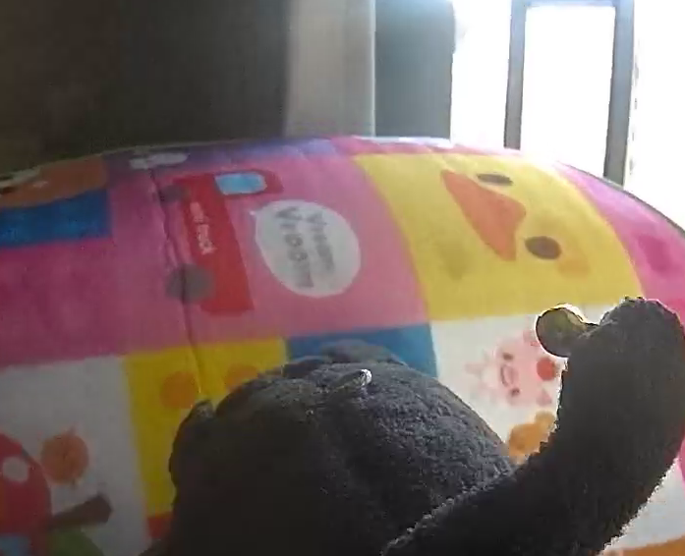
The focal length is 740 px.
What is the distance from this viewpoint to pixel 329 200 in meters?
0.535

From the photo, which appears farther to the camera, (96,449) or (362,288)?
(362,288)

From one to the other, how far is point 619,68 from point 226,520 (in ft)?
9.033

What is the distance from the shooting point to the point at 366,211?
53.3cm

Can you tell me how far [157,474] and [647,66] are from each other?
2.578 meters

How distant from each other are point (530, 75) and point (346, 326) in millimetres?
2972

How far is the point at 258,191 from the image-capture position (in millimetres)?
537

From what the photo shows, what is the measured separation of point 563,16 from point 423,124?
2.132 meters

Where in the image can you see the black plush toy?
(402,503)

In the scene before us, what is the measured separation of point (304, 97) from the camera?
69.4 cm

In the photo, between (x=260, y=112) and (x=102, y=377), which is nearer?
(x=102, y=377)

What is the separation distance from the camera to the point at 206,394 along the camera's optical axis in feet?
1.404

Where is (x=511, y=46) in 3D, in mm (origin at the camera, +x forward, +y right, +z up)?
(3183, 759, 1069)

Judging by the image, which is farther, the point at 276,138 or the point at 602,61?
the point at 602,61

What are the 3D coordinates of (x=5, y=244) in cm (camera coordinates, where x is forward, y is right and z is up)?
(46.1, -22.7, 2.8)

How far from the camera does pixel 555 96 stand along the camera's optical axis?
118.49 inches

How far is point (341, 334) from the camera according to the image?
470mm

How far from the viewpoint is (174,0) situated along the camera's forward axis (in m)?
1.082
